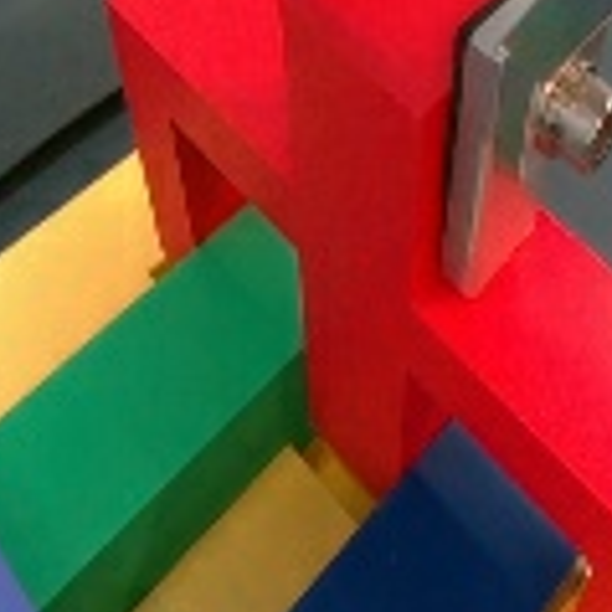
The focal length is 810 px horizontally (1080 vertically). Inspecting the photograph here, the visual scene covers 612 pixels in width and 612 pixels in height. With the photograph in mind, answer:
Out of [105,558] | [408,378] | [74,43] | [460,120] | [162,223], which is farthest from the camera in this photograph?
[74,43]

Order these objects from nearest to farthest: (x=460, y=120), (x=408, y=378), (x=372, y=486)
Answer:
(x=460, y=120)
(x=408, y=378)
(x=372, y=486)

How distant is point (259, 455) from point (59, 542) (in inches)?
2.08

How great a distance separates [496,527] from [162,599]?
81mm

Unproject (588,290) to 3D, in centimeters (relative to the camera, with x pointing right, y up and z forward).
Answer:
(5.0, 0.2, 13.8)

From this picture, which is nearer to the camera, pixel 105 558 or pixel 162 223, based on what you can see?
pixel 105 558

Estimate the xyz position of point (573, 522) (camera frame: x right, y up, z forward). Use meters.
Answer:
(0.044, -0.026, 0.128)

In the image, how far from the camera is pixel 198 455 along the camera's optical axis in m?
0.184

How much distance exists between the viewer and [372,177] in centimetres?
13.0

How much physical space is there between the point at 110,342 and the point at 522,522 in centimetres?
10.2

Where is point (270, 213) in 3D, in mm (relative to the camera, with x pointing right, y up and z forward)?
(-7, 14, 166)

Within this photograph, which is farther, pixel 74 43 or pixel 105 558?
pixel 74 43

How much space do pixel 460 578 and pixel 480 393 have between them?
47 millimetres

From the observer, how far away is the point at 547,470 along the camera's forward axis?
128 mm

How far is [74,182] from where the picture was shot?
1.124ft

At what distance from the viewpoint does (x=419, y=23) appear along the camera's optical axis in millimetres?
121

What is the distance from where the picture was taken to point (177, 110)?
0.593 feet

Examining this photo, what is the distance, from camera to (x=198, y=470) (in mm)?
187

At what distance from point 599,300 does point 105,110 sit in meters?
0.274

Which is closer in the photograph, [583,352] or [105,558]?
[583,352]

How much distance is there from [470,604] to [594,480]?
5.1cm

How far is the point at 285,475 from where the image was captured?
21.1 cm

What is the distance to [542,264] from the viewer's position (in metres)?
0.141
